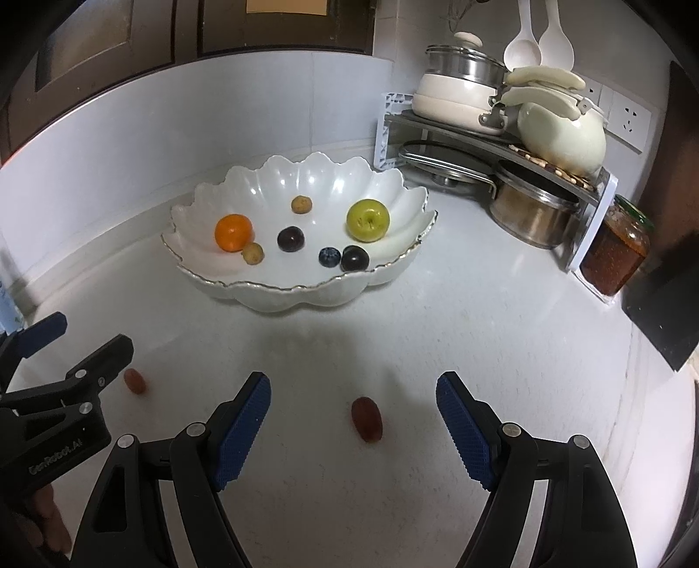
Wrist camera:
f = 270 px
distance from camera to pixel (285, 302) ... 7.3 inches
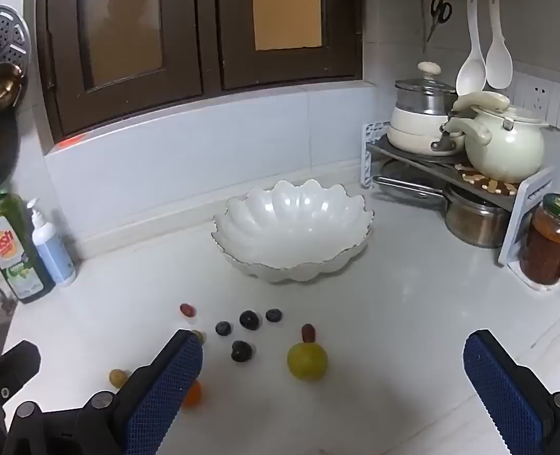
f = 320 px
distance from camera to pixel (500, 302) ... 15.9 inches
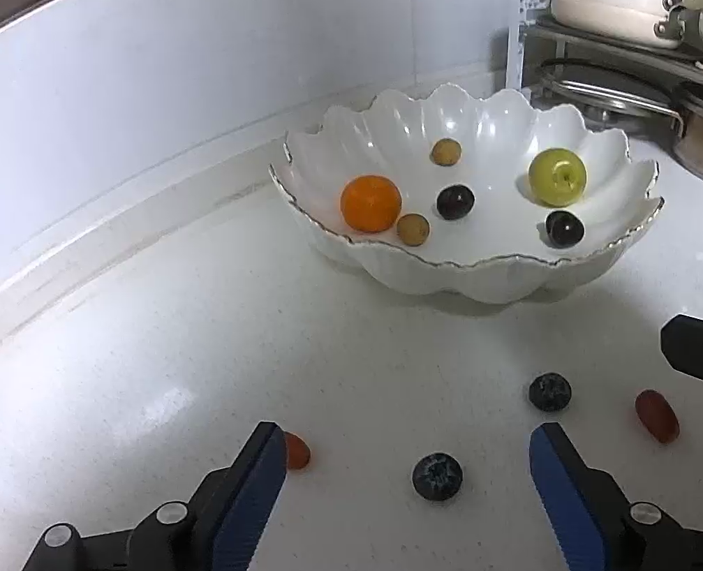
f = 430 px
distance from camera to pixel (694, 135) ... 13.7 inches
